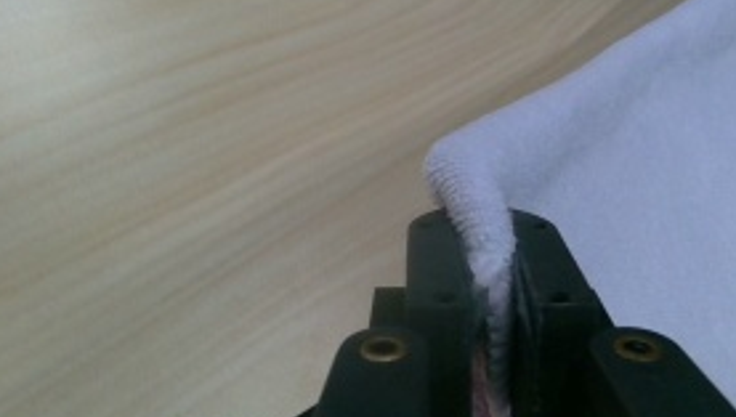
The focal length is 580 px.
Q1. Has the spot at [726, 304] got more than 8.3 centimeters of space between it and the camera?
A1. Yes

Q2. What is the depth value of the spot at [189, 65]?
A2. ~22.0 centimeters

Q3. Estimate depth: the spot at [710, 232].
A3. ~20.1 centimeters

Q4. Depth to the spot at [484, 38], please.
A4. ~27.5 centimeters

Q5. Please report the distance between the lens and the spot at [128, 237].
A5. ~17.3 centimeters

Q6. If I'm looking through this camera, how far away is the spot at [450, 266]?
A6. ~8.9 centimeters

Q7. How far off is the spot at [540, 277] from whoever took this picture?
A7. ~8.3 centimeters

